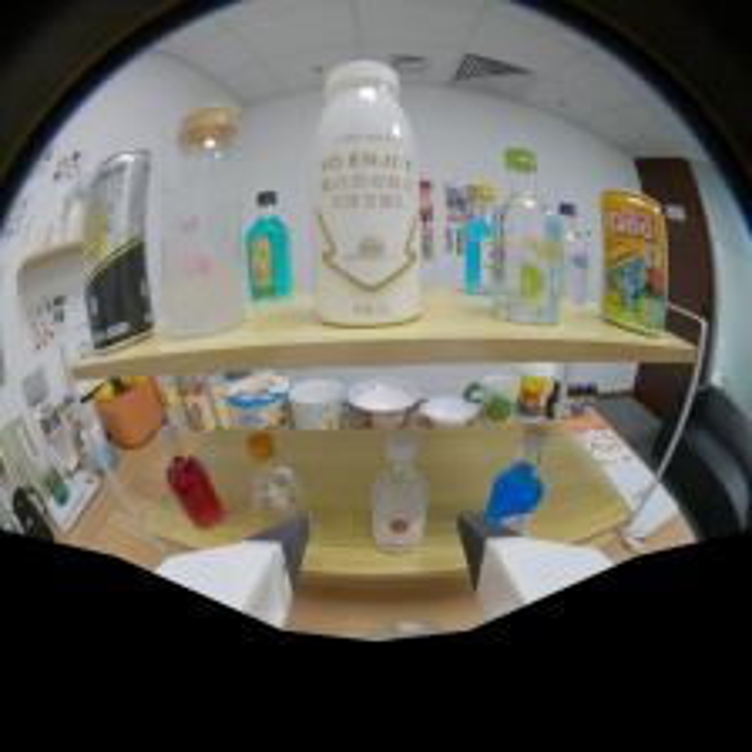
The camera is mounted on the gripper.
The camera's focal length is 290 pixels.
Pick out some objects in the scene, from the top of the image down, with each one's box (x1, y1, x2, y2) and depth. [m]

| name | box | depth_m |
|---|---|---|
| white yogurt bottle | [312, 60, 423, 326] | 0.094 |
| clear bottle | [161, 104, 248, 339] | 0.118 |
| clear bottle | [494, 148, 561, 326] | 0.112 |
| glass bottle green cap | [504, 148, 537, 171] | 0.104 |
| clear bottle | [467, 185, 494, 295] | 0.203 |
| teal green bottle | [245, 191, 292, 302] | 0.209 |
| clear bottle | [557, 201, 588, 306] | 0.194 |
| white cup | [289, 379, 346, 430] | 0.563 |
| white bowl | [346, 379, 420, 430] | 0.608 |
| white bowl | [420, 396, 480, 426] | 0.630 |
| red liquid bottle | [158, 423, 222, 527] | 0.186 |
| blue liquid bottle | [483, 423, 547, 534] | 0.173 |
| clear bottle | [373, 430, 430, 554] | 0.172 |
| clear bottle | [245, 433, 306, 527] | 0.177 |

